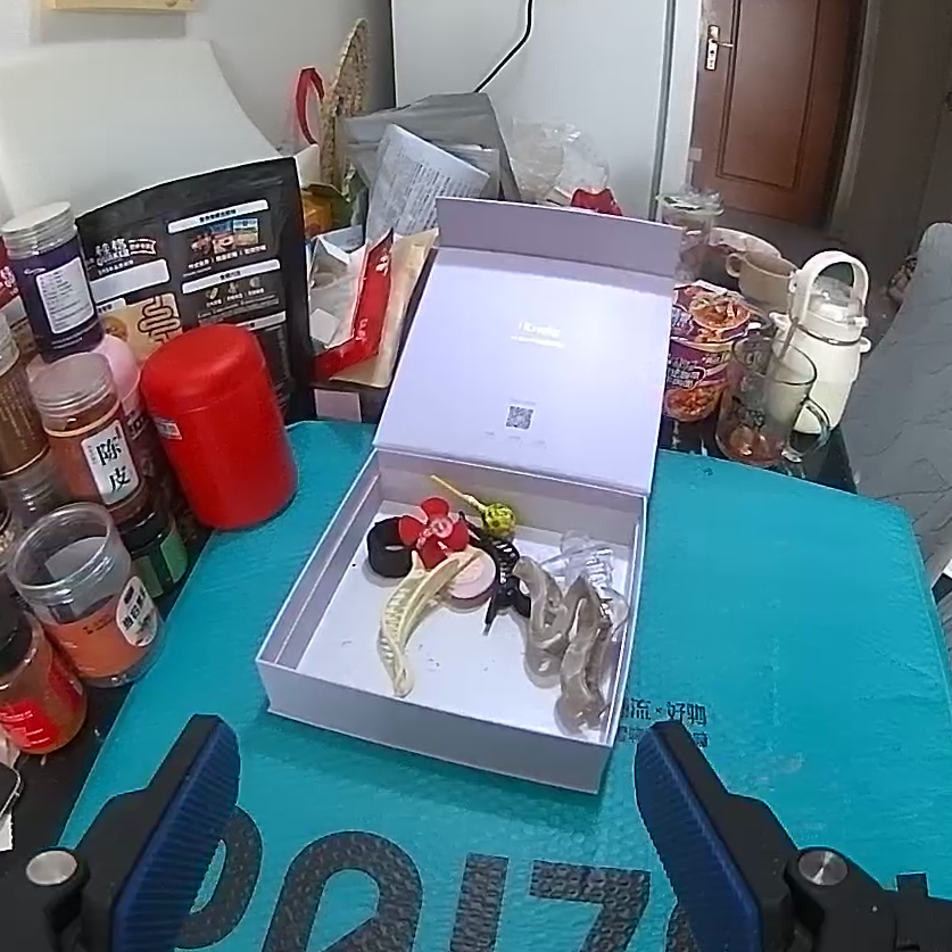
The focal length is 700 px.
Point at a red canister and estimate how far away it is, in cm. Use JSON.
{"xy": [208, 396], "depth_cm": 49.1}
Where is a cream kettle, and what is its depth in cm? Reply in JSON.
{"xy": [828, 314], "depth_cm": 57.8}
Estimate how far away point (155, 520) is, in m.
0.498
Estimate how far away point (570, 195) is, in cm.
81.9
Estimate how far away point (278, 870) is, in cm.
37.3
